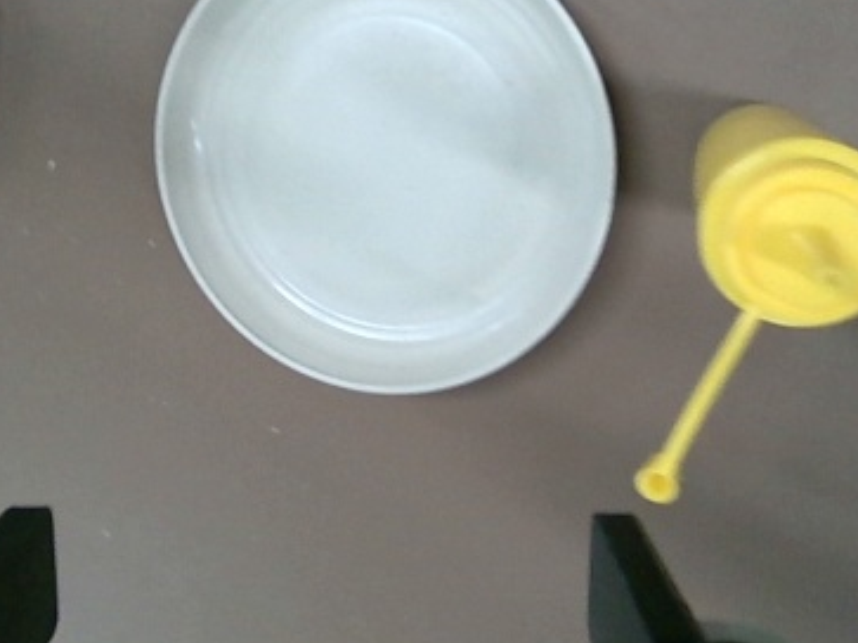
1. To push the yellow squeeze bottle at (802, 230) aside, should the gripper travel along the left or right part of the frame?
right
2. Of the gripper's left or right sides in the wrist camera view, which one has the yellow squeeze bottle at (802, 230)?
right
